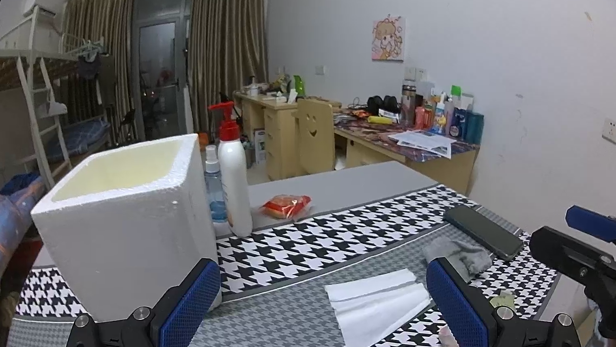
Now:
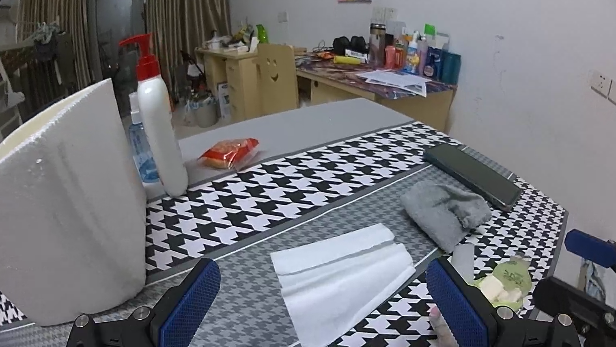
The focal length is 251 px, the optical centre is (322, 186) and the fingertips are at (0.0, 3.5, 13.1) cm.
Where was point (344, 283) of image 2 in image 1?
[379, 308]
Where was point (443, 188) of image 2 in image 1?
[456, 243]
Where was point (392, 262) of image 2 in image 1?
[413, 296]
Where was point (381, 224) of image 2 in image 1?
[406, 269]
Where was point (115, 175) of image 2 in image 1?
[205, 215]
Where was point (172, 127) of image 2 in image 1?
[247, 182]
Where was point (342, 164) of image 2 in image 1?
[378, 222]
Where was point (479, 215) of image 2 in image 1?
[481, 264]
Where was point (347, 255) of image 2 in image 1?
[381, 290]
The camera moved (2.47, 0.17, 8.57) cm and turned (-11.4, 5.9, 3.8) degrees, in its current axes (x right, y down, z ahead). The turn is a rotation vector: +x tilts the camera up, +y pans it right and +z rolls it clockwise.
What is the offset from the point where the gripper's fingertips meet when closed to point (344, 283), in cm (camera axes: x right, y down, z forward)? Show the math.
Match in image 1: (379, 308)
Lens distortion: too large to triangulate
Depth by eye ~ 18.1 cm
Right of the camera ~ 1.7 cm
Down from the camera ~ 7.4 cm
Offset = (right, down, depth) - fingertips = (1.7, 7.4, 18.1) - (0.0, 3.5, 13.1) = (1.7, 3.9, 5.0) cm
Between the fingers? no
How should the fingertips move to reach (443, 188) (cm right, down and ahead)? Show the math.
Match in image 1: (456, 243)
Lens distortion: too large to triangulate
Depth by eye ~ 24.8 cm
Right of the camera ~ 13.1 cm
Down from the camera ~ 0.2 cm
Offset = (right, down, depth) - fingertips = (13.1, 0.2, 24.8) - (0.0, 3.5, 13.1) = (13.1, -3.3, 11.7) cm
Between the fingers? no
